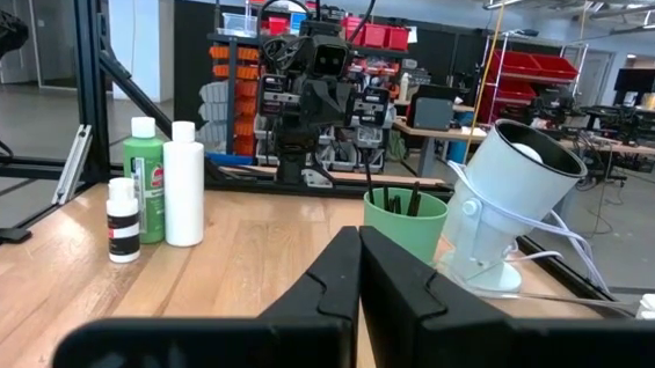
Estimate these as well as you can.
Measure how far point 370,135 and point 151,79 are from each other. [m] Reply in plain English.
From point 370,135 to point 151,79 it is 2.86 meters.

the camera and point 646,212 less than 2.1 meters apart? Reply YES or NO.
NO

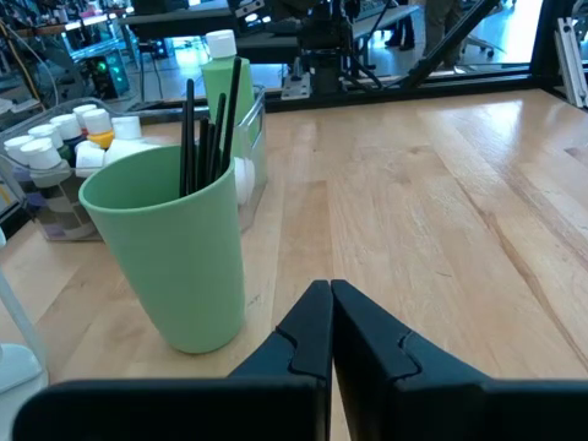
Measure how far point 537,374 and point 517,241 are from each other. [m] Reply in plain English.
From point 537,374 to point 517,241 it is 0.14 meters.

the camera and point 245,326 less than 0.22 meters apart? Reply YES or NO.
NO

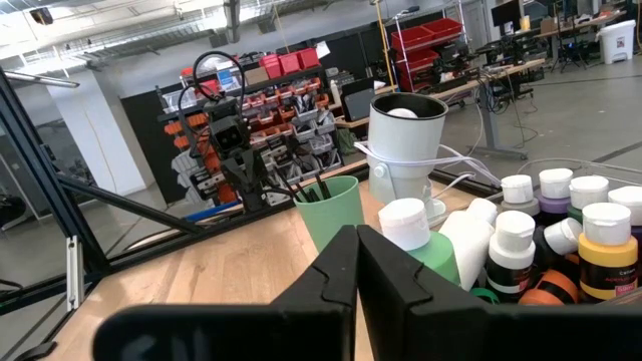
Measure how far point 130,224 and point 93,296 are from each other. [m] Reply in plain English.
From point 130,224 to point 93,296 it is 3.40 meters.

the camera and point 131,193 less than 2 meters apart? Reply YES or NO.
NO

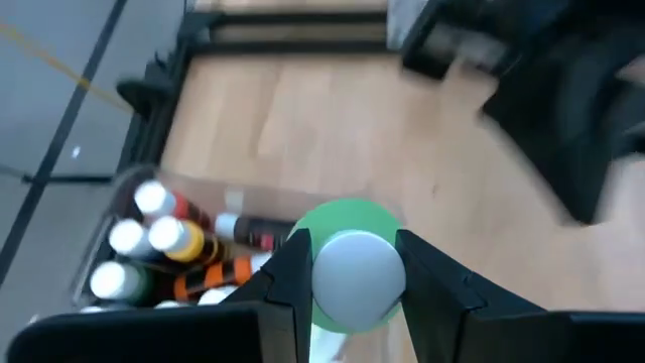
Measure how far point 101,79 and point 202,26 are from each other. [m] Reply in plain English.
From point 101,79 to point 202,26 it is 1.56 meters.

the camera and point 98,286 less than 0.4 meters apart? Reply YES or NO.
YES

